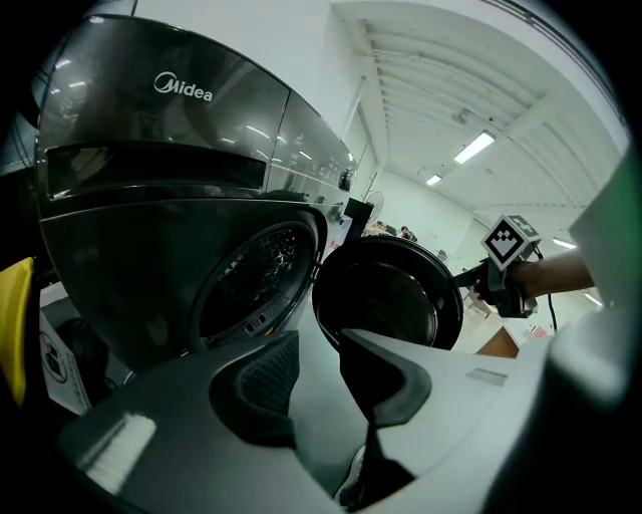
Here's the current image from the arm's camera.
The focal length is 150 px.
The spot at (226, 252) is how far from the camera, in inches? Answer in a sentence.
From the lens, the spot at (226, 252) is about 6.0 inches away.

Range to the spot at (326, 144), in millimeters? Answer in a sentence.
Looking through the camera, the spot at (326, 144) is about 211 millimeters away.

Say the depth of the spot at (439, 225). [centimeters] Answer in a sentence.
The z-distance from the camera to the spot at (439, 225) is 421.8 centimeters.

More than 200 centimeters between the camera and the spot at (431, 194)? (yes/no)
Yes.

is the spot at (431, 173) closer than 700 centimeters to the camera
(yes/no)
Yes.

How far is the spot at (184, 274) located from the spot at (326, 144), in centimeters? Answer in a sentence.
A string stretched from the spot at (184, 274) to the spot at (326, 144) would measure 26.1 centimeters.

